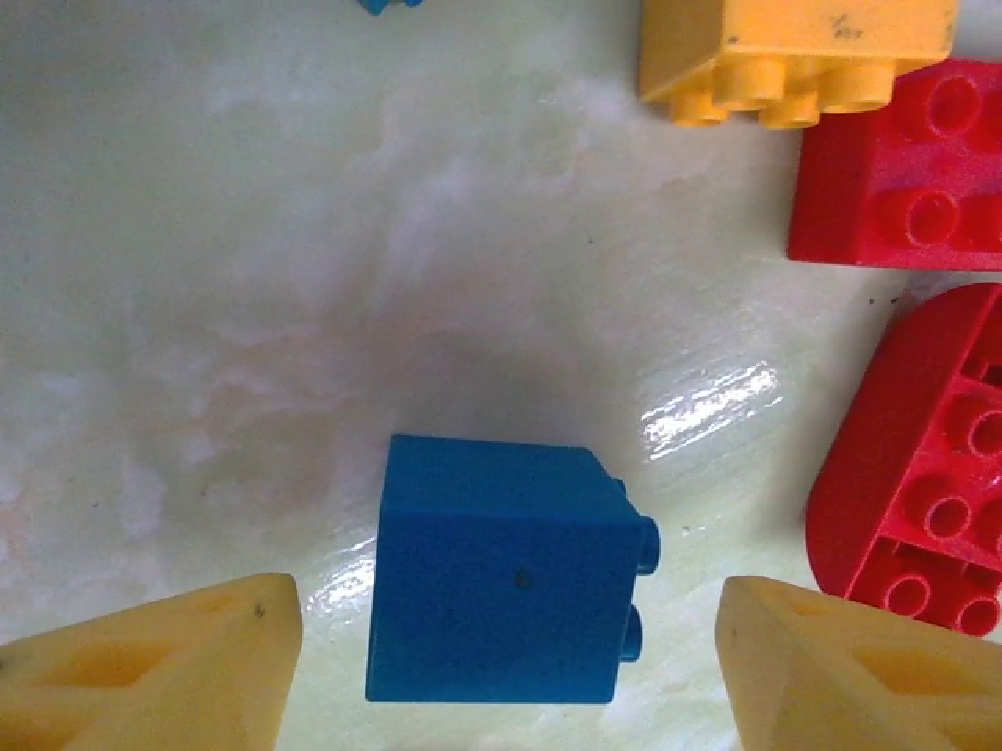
[request] The rounded red brick at x=924, y=470 is how far from the camera? (in inches)
[reply] 4.3 in.
[request] What width must the gripper clear to close on the blue brick at x=501, y=571? (in inches)
[reply] 1.5 in.
[request] How far is the rounded red brick at x=924, y=470 to the blue brick at x=501, y=571? (in inches)
[reply] 3.2 in.
[request] distance from camera to the bench at x=235, y=282? (in inches)
[reply] 4.1 in.
[request] I want to know how far the blue brick at x=501, y=571 is from the camera. (in inches)
[reply] 3.5 in.
